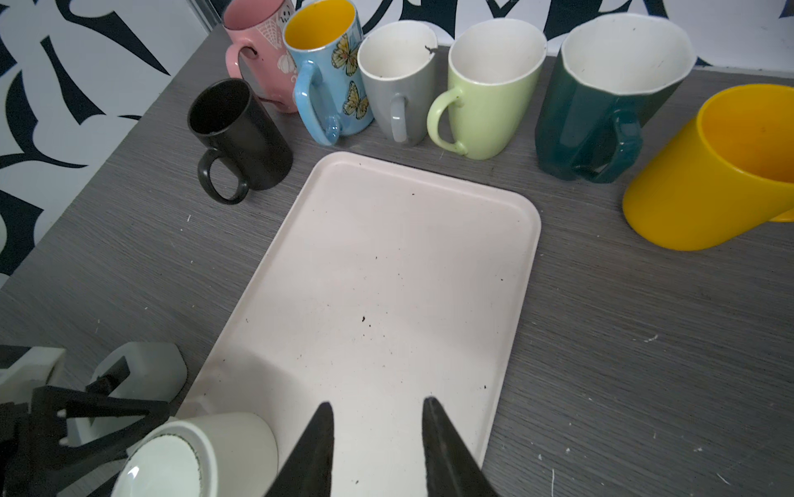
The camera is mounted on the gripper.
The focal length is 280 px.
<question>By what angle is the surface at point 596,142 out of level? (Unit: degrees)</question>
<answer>About 87°.</answer>
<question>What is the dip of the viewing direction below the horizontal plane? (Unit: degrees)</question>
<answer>About 64°.</answer>
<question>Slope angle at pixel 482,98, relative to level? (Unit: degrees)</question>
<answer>About 89°.</answer>
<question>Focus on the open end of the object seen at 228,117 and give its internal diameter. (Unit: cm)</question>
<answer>About 7 cm.</answer>
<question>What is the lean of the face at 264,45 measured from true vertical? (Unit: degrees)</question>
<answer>About 1°.</answer>
